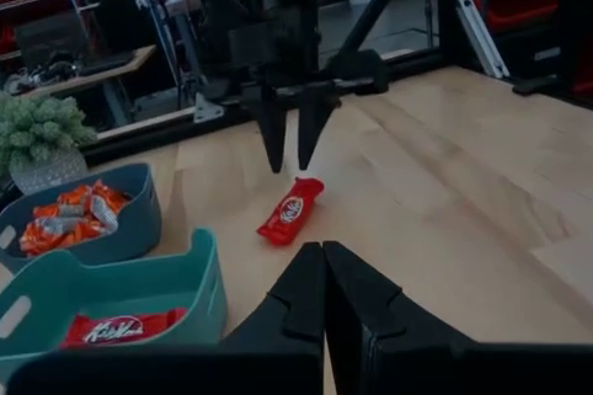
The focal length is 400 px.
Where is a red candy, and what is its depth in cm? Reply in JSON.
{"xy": [281, 228], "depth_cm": 35.2}
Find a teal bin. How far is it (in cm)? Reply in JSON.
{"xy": [147, 286], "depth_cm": 31.5}
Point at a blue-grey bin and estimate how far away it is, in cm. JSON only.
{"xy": [122, 245], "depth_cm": 36.8}
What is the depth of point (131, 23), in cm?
307.9
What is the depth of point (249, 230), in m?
0.377
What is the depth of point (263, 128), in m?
0.406
